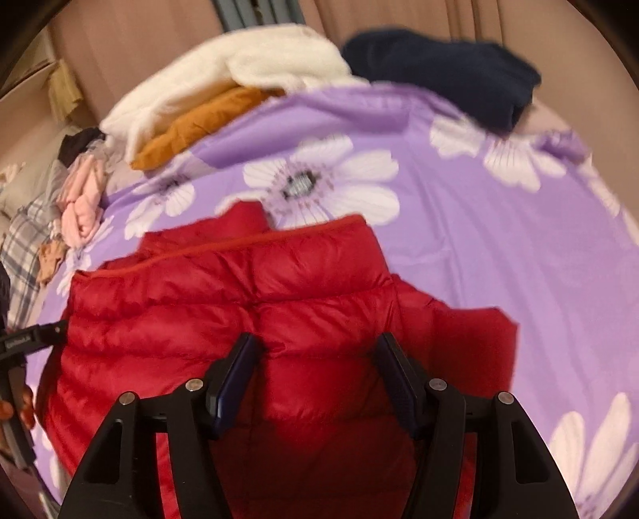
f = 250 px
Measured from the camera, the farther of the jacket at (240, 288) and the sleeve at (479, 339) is the jacket.
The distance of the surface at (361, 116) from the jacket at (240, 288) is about 29.9 centimeters.
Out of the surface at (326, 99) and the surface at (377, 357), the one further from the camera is the surface at (326, 99).
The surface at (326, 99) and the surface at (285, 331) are 32.0 centimeters apart.
